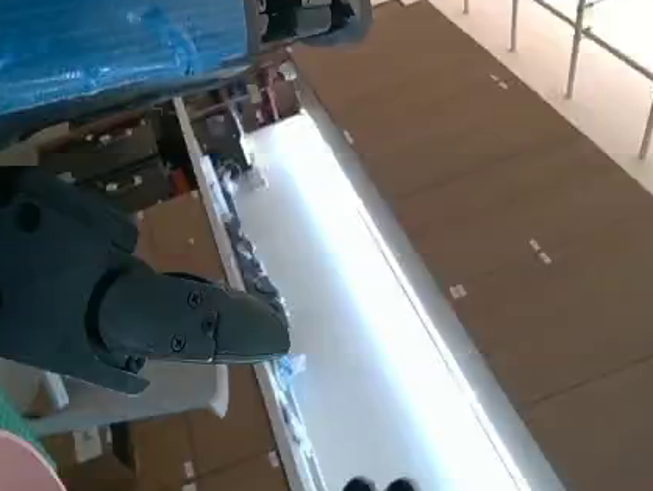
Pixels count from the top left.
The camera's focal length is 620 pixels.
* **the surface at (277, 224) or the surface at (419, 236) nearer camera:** the surface at (419, 236)
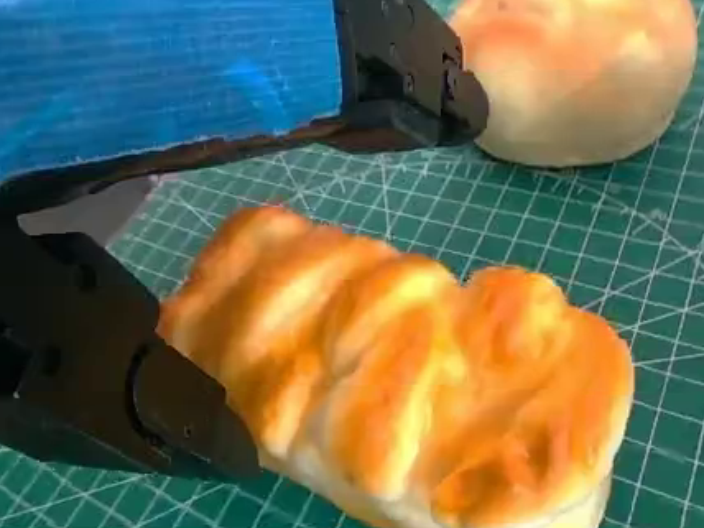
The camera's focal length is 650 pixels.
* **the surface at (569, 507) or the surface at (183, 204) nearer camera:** the surface at (569, 507)
